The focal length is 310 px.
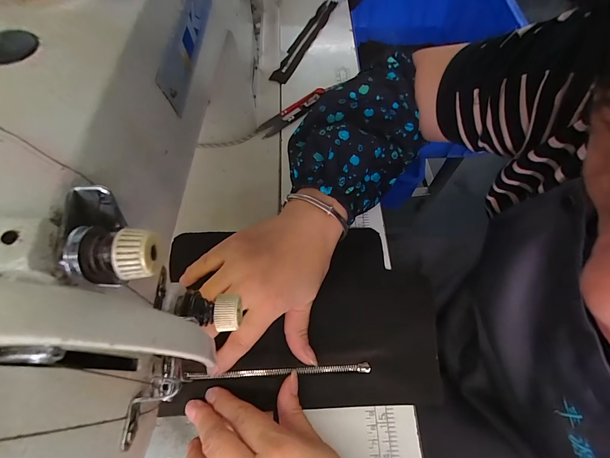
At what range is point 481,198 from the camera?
47.68 inches

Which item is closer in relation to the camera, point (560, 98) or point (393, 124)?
point (560, 98)

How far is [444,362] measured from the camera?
410 mm

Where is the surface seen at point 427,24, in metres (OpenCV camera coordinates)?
(0.386, -0.642, 0.963)

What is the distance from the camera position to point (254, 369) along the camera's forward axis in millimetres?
268

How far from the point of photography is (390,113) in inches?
12.23

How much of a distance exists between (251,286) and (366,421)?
0.148 metres

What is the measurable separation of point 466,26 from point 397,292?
3.978 feet

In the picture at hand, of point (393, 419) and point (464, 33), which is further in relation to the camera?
point (464, 33)

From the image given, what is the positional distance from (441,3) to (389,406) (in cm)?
110.8

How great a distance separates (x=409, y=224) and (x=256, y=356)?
3.558ft

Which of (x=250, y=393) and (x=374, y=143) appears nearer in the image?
(x=250, y=393)

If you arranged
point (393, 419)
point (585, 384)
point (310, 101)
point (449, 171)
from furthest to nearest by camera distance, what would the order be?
1. point (449, 171)
2. point (310, 101)
3. point (393, 419)
4. point (585, 384)

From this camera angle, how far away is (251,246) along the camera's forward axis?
0.256 meters

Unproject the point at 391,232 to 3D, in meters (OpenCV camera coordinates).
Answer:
(0.342, 0.015, 1.214)

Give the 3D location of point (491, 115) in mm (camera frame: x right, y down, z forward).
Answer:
(168, -102, 276)

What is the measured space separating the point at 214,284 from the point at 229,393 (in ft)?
0.287

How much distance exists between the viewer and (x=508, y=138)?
10.86 inches

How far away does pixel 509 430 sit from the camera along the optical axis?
347 millimetres

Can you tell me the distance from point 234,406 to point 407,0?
0.994 m

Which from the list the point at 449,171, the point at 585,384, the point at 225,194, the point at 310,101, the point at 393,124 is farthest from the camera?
the point at 449,171

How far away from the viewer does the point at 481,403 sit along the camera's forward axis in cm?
36.7

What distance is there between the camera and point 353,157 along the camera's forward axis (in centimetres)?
27.6
